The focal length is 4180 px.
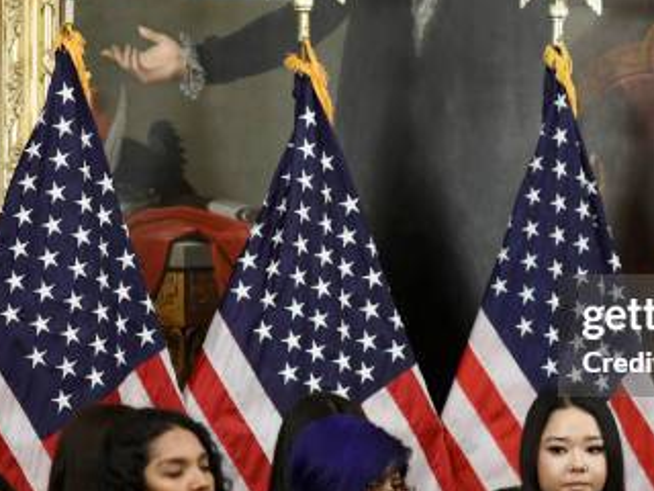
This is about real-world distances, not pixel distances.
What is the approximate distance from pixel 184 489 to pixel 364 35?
5756mm

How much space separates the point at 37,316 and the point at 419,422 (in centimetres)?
155

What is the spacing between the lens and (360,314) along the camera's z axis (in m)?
15.0

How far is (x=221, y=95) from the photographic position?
15.7 meters

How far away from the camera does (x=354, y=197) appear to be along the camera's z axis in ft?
49.6

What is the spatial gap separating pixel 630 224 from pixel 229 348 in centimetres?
234

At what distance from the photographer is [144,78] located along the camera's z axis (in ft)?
50.7

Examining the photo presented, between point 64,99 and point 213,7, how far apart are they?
1.22 metres

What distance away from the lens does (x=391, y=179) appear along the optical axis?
52.6 feet

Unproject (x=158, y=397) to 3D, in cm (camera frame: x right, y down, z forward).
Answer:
(-58, 52, 1439)

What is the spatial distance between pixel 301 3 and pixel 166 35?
2.73ft

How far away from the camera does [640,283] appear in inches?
630

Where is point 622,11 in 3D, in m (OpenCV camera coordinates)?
(1.16, -0.92, 16.35)

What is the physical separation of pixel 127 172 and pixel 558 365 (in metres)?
1.74

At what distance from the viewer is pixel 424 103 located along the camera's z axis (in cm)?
1605

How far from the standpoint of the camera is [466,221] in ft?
53.0

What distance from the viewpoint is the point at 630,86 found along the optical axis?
16.4 metres

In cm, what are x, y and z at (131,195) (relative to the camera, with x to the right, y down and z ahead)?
(-72, -18, 1542)
